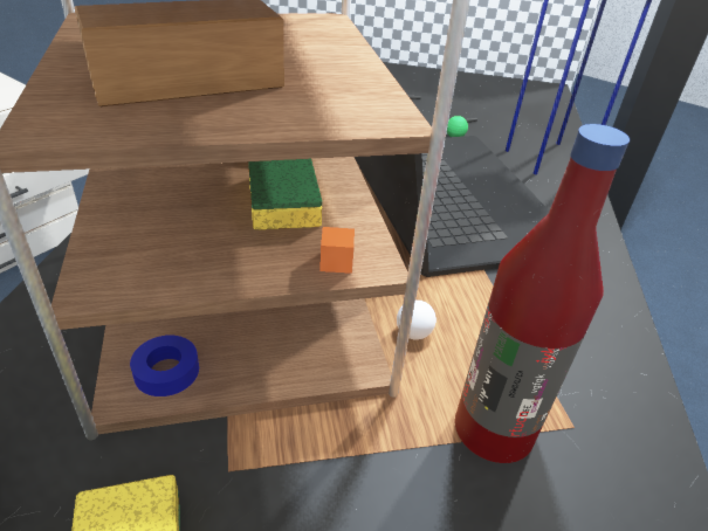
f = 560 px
Q1. how far away is the block @ column 180, row 49 from the sponge @ column 284, row 194
1. 29 cm
2. 16 cm
3. 5 cm
4. 9 cm
A1. 2. 16 cm

Q2. What is the Euclidean distance between the bottle @ column 540, row 309 and the spot at pixel column 191, row 172?
1. 67 cm
2. 213 cm
3. 120 cm
4. 38 cm
A2. 4. 38 cm

Q3. What's the 3D distance the spot at pixel column 351, row 159 to the spot at pixel column 6, row 262?
1. 202 cm
2. 139 cm
A3. 2. 139 cm

Q4. From where this photo was taken, how far away is the bottle @ column 540, row 309?
1. 11 cm
2. 6 cm
3. 39 cm
4. 21 cm
A4. 3. 39 cm

Q5. In terms of depth, which comes first from the camera: the block @ column 180, row 49 or the sponge @ column 284, row 194?
1. the sponge
2. the block
A5. 2. the block

Q6. What distance is the spot at pixel column 191, row 172 from the camera at?
1. 58 cm
2. 115 cm
A6. 1. 58 cm

Q7. distance from the spot at pixel column 181, row 379 to the spot at pixel column 289, row 252?
1. 10 cm
2. 27 cm
3. 16 cm
4. 6 cm
A7. 3. 16 cm

Q8. Which lies at the greater depth: the spot at pixel column 351, row 159 or the spot at pixel column 6, row 262?
1. the spot at pixel column 351, row 159
2. the spot at pixel column 6, row 262
A8. 2. the spot at pixel column 6, row 262

